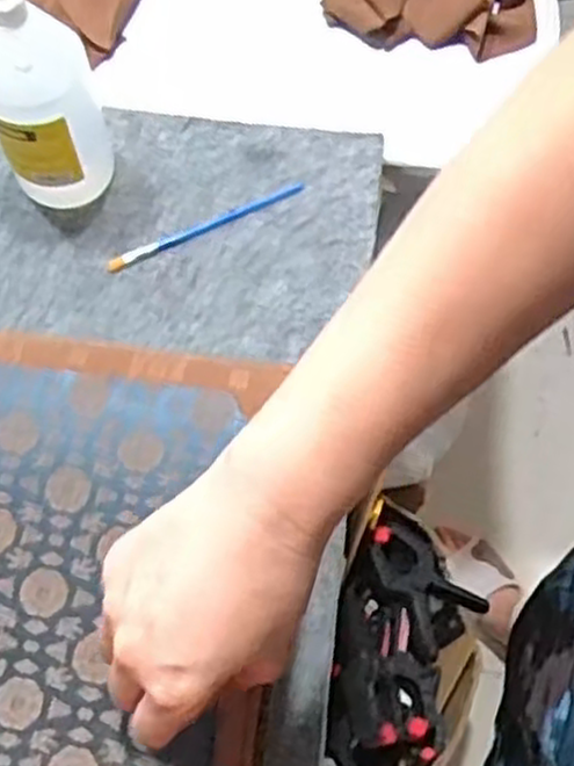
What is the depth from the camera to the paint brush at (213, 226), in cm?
71.1
